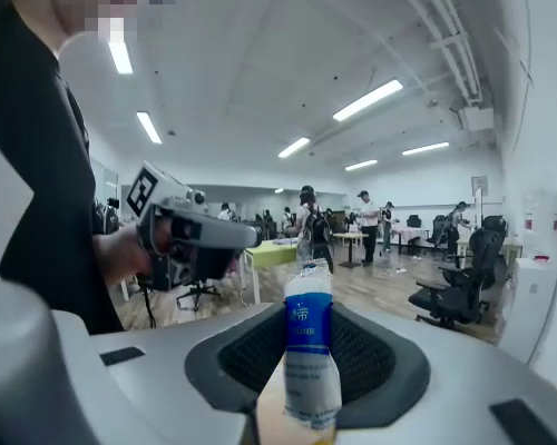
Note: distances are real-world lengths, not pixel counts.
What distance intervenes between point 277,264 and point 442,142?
4432 millimetres

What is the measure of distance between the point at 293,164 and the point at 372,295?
17.079 ft

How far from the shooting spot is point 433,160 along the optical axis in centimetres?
367.1

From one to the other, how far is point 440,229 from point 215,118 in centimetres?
675.9

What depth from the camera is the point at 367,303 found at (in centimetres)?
190.7

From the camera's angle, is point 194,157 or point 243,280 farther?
point 194,157

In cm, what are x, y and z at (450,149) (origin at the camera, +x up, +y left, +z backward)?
(218.9, -492.2, -314.2)

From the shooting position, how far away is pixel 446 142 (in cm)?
245.9

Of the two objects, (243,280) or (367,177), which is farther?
(367,177)

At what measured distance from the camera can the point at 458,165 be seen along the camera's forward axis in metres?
3.025

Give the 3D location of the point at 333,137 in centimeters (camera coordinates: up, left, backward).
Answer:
(244.2, -150.7, -429.4)

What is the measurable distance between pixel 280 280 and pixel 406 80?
14.063 feet

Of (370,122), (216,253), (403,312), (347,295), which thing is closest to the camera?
(216,253)

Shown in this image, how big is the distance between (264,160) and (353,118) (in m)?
3.213

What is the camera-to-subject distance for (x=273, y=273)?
348.5 centimetres

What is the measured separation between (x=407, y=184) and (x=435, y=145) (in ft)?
6.585

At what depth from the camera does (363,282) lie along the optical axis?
258.9 centimetres

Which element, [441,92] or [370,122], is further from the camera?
[370,122]

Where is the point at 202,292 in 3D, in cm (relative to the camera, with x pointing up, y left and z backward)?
(-99.3, 112.1, -229.5)

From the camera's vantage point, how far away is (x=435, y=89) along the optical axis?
1.664 m

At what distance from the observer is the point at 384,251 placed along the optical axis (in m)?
4.434

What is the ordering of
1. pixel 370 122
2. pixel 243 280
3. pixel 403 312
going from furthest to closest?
pixel 370 122 → pixel 243 280 → pixel 403 312

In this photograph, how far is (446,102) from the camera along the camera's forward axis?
1.784m
